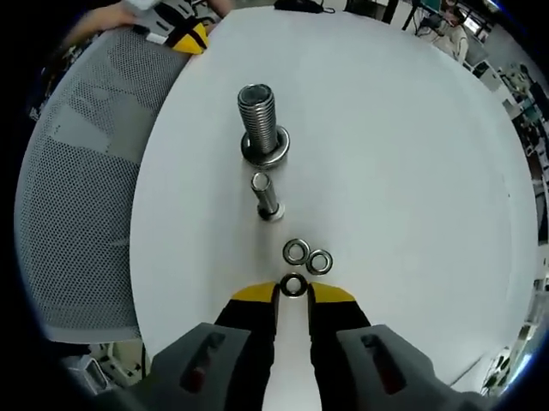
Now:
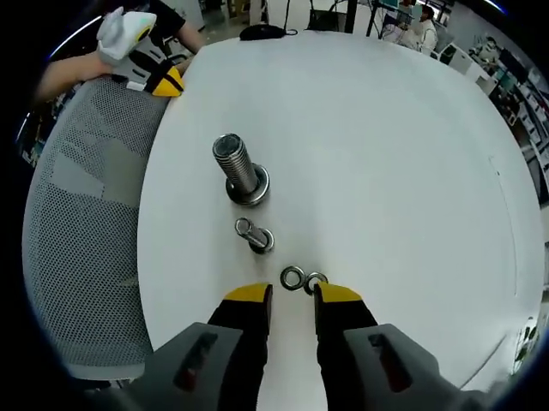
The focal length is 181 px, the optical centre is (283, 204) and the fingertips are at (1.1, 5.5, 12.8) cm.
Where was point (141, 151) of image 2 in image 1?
[151, 107]
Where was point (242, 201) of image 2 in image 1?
[256, 161]
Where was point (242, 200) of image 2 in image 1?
[257, 160]
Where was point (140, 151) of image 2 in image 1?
[150, 106]
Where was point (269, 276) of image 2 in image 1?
[273, 246]
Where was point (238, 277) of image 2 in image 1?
[240, 246]
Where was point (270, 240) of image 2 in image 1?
[280, 207]
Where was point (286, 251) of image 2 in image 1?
[294, 222]
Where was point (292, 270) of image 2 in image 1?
[297, 243]
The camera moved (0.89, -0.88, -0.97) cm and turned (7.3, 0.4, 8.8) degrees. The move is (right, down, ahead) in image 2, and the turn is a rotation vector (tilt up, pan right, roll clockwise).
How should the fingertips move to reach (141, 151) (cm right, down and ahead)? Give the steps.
Match in image 1: (151, 107)
Lens distortion: too large to triangulate
Estimated depth ≈ 19.1 cm
Right of the camera ≈ -20.5 cm
Down from the camera ≈ -7.8 cm
From the fingertips = (right, down, depth) − fingertips = (-20.5, -7.8, 19.1) − (1.1, 5.5, 12.8) = (-21.6, -13.3, 6.3) cm
If I closed now, would that point be between the fingertips? no
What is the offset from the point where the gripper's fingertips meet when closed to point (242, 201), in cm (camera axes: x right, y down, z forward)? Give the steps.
Match in image 1: (256, 161)
Lens distortion: small
With the camera's turn undone = (256, 161) rotated by (-7.3, -0.4, -8.8) degrees = (251, 189)
Disparity in y = 189 − 201 = -12 px
Pixels from centre = 189 − 204 = -15 px
Depth = (focal length × move down − pixels from centre × move ahead) / disparity = (181 × (-0.88) − (-15) × (-0.97)) / (-12) = (-159.28 − 14.55) / (-12) = -173.83 / (-12) = 14.5 cm
Right of the camera = (x − centre x) × depth / focal length = (242 − 283) × 14.5 / 181 = -3.3 cm
Down from the camera = (y − centre y) × depth / focal length = (201 − 204) × 14.5 / 181 = -0.2 cm
From the fingertips = (right, down, depth) − fingertips = (-3.3, -0.2, 14.5) − (1.1, 5.5, 12.8) = (-4.4, -5.7, 1.7) cm
If I closed now, would that point be between the fingertips? no
